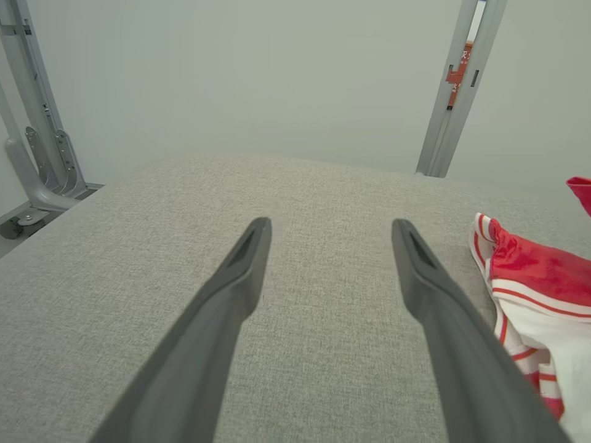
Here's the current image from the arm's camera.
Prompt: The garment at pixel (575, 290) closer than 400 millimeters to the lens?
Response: yes

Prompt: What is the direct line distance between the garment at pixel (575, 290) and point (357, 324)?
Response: roughly 177 millimeters

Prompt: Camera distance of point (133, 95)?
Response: roughly 787 millimeters

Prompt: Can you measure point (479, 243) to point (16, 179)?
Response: roughly 1041 millimeters

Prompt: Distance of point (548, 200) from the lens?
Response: roughly 407 millimeters

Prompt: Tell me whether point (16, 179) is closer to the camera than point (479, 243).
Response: no

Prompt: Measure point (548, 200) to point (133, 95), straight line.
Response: roughly 920 millimeters

